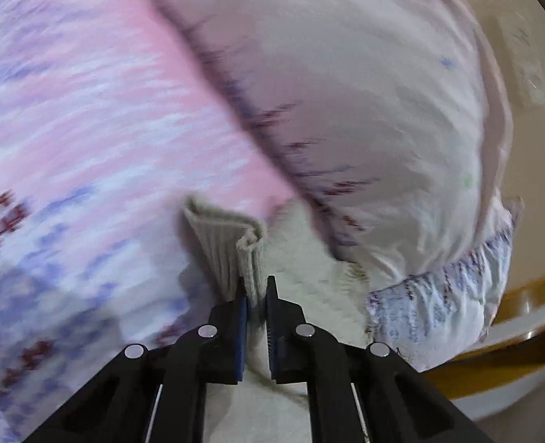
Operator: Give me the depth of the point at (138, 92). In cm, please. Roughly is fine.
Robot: Somewhere near 13 centimetres.
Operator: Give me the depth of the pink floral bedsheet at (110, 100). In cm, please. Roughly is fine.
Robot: Somewhere near 11 centimetres.
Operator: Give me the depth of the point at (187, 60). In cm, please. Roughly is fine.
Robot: Somewhere near 18 centimetres.
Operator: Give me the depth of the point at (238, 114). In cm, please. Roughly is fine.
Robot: Somewhere near 22 centimetres.
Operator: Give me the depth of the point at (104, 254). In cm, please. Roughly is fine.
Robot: Somewhere near 10 centimetres.
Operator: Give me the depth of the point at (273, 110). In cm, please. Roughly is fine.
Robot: Somewhere near 20 centimetres.
